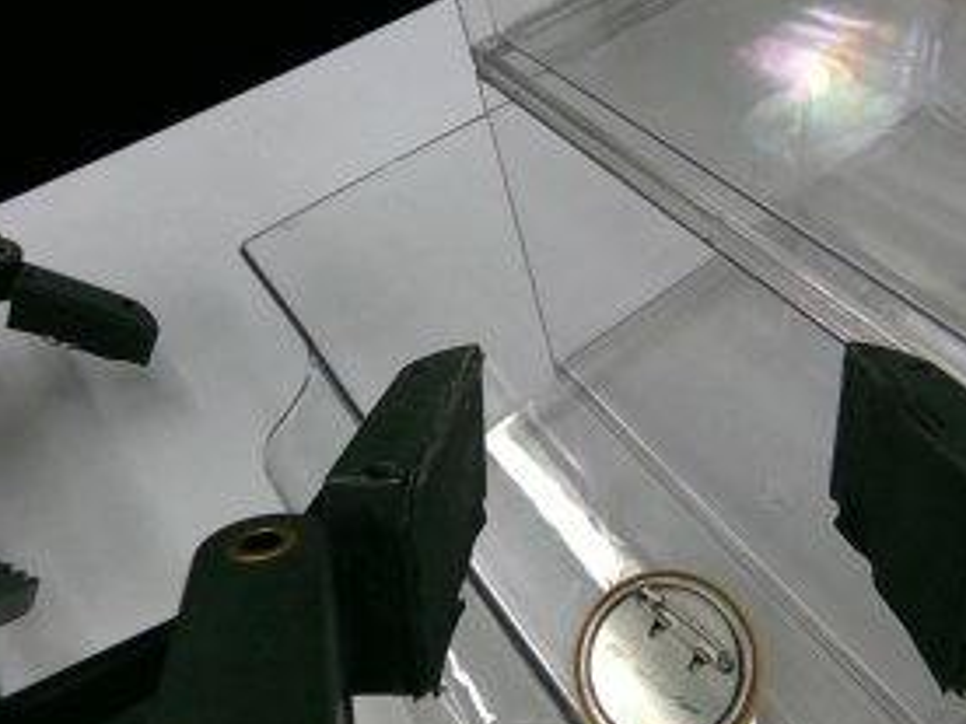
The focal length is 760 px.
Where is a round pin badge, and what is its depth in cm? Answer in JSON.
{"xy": [663, 666], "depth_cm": 18.8}
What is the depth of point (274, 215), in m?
0.316
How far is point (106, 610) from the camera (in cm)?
21.5
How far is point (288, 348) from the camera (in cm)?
27.0
